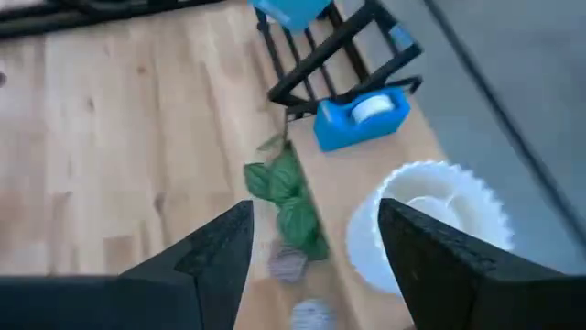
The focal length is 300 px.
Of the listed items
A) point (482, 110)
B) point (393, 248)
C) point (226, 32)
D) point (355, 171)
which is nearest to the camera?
point (393, 248)

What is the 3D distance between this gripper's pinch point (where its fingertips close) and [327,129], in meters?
0.28

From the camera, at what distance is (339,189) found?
381 mm

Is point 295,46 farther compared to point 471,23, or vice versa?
point 471,23

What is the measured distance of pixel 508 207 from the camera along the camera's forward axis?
1.51 meters

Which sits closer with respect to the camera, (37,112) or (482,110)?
(37,112)

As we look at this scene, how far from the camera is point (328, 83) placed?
0.57m

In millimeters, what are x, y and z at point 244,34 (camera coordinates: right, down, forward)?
(-109, -293, 668)

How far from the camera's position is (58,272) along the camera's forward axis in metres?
0.47

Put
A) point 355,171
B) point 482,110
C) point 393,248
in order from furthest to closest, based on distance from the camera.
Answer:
point 482,110, point 355,171, point 393,248

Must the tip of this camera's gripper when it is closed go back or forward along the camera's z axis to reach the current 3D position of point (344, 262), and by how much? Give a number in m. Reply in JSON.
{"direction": "forward", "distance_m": 0.238}

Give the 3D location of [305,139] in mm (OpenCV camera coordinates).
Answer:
(18, -33, 409)

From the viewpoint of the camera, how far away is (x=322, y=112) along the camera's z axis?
1.228ft

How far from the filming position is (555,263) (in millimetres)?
1413

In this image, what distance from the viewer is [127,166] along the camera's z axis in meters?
0.54

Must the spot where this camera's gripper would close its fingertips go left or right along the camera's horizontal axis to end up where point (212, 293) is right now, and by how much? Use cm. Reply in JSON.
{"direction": "left", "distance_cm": 2.8}

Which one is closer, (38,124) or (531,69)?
(38,124)

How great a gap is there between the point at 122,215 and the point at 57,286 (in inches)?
21.70

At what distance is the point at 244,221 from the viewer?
88 mm

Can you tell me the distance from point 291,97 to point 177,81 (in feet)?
0.94

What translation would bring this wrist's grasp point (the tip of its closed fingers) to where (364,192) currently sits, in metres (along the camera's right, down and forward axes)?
(0.082, 0.019, 0.271)

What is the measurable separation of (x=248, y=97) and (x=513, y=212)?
1.56m

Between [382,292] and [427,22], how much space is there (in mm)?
2110

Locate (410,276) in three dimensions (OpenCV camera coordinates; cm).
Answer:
(3.4, 3.2, 8.5)

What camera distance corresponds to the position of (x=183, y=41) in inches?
25.72

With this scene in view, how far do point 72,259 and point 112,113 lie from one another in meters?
0.28

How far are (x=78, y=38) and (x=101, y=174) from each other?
336 millimetres
